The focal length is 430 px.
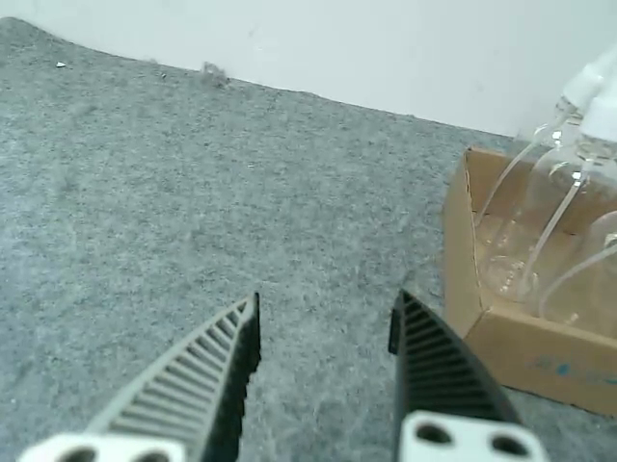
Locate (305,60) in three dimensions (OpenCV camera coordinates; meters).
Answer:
(-0.001, -0.178, 0.444)

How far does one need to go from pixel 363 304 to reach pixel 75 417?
16.1 cm

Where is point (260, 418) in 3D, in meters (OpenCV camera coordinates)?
(-0.022, 0.088, 0.211)

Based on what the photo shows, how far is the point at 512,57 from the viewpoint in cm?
40.7

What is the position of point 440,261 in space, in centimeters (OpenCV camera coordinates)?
(9.3, 1.8, 30.2)

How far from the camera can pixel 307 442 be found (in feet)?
0.669

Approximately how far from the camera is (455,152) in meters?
0.391

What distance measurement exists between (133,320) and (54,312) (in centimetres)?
4.2

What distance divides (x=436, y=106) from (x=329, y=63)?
0.391 feet

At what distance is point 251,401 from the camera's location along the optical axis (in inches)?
8.53

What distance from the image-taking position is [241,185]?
331mm

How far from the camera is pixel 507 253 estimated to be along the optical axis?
0.301 meters

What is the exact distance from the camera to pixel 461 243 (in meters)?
0.274

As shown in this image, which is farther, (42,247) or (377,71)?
(377,71)

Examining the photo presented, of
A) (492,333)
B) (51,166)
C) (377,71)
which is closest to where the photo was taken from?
(492,333)

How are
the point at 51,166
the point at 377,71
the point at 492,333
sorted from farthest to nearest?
1. the point at 377,71
2. the point at 51,166
3. the point at 492,333

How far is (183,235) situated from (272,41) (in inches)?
9.70

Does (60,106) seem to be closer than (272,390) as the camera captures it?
No

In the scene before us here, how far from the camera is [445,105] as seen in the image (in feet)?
1.481

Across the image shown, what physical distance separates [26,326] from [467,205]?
26.1cm

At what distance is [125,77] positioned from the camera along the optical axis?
1.351 ft

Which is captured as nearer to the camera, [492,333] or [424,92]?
[492,333]

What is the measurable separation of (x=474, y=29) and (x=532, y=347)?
1.009 ft
